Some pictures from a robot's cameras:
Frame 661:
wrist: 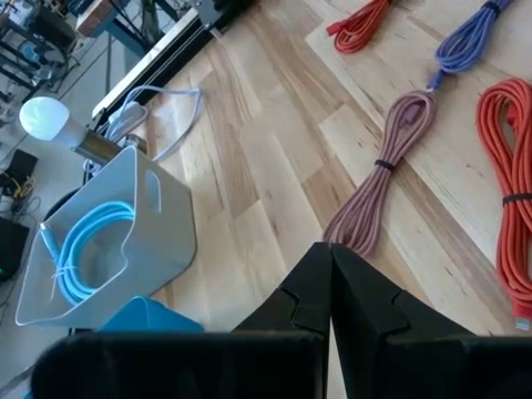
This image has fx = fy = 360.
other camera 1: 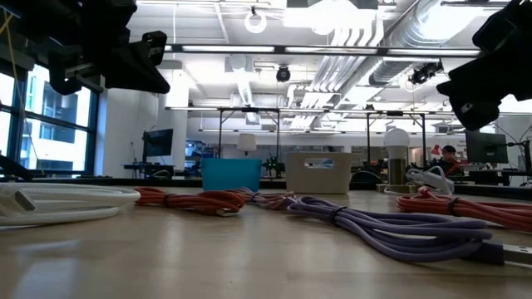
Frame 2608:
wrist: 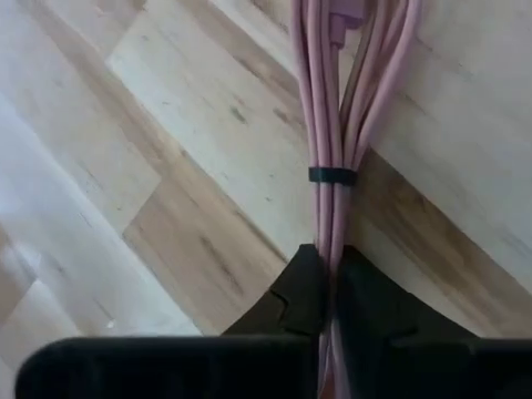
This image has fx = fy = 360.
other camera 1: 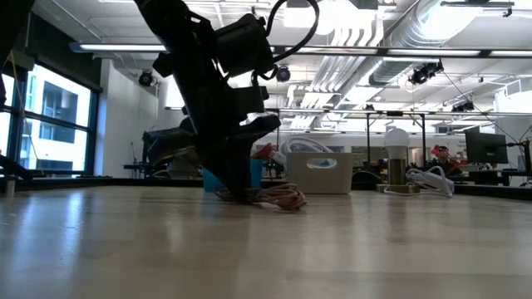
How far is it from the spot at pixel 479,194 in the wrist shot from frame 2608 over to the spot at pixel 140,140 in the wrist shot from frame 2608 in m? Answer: 0.107
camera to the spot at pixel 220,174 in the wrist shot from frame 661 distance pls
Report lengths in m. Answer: 0.433
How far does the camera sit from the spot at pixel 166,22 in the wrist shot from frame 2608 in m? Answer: 0.121
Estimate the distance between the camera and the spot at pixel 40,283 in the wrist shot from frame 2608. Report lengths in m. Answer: 0.153
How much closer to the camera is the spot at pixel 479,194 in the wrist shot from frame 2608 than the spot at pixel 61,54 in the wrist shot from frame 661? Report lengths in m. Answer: 4.991
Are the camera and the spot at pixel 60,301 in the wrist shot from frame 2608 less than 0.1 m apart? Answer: no
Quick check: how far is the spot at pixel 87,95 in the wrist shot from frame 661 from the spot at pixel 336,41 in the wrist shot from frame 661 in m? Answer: 4.072
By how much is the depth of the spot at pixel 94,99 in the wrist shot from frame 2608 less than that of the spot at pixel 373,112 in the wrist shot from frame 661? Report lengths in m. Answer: 0.188
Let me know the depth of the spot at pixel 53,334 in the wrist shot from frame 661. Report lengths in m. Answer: 2.290
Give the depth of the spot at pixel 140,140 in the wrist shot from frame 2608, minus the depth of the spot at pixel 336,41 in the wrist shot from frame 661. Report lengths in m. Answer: -0.258
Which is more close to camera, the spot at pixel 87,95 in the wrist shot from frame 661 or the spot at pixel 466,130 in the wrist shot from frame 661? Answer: spot at pixel 466,130 in the wrist shot from frame 661
